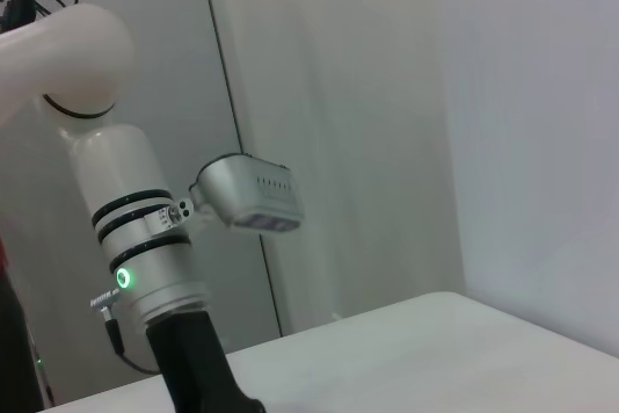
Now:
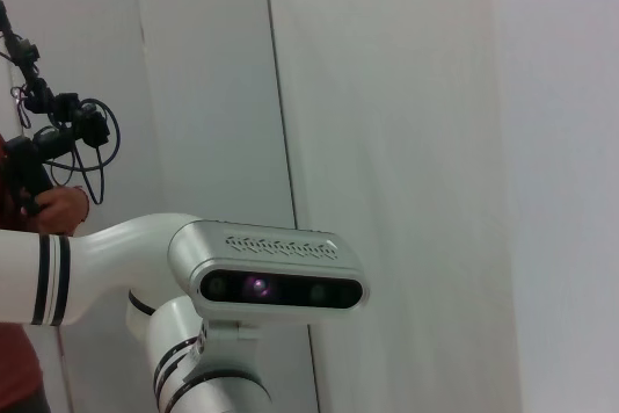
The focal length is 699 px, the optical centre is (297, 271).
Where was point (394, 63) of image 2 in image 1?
out of view
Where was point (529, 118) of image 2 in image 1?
out of view
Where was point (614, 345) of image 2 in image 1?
[542, 175]
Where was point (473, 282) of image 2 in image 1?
[409, 142]
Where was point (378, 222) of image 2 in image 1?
[312, 92]
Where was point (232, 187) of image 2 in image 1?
[159, 69]
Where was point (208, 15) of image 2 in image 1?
out of view
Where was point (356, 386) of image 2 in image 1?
[304, 262]
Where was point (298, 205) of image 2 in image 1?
[230, 84]
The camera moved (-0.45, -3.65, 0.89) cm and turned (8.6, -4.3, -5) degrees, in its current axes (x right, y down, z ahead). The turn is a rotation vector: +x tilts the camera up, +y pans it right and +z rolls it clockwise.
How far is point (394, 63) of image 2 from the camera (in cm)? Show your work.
Match in image 1: out of view, so can't triangulate
Estimated depth ≈ 133.3 cm
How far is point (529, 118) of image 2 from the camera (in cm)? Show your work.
Match in image 1: out of view, so can't triangulate
Estimated depth ≈ 73.5 cm
